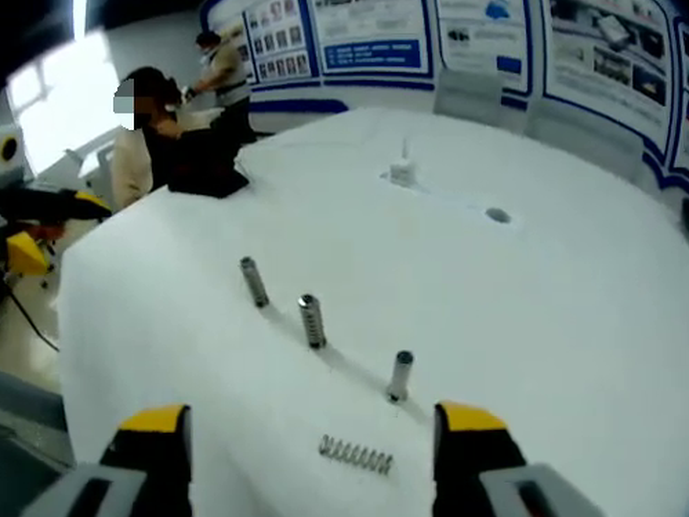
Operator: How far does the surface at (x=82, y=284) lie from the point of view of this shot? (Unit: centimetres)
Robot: 34.3 centimetres
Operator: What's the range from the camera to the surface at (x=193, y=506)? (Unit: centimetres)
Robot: 13.0 centimetres
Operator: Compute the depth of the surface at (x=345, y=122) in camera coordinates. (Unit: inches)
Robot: 34.1 inches
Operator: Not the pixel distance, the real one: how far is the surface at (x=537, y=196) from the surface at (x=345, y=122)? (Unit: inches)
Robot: 25.3 inches
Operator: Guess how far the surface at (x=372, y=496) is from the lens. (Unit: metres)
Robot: 0.143 metres
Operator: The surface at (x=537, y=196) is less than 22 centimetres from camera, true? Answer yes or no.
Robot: no
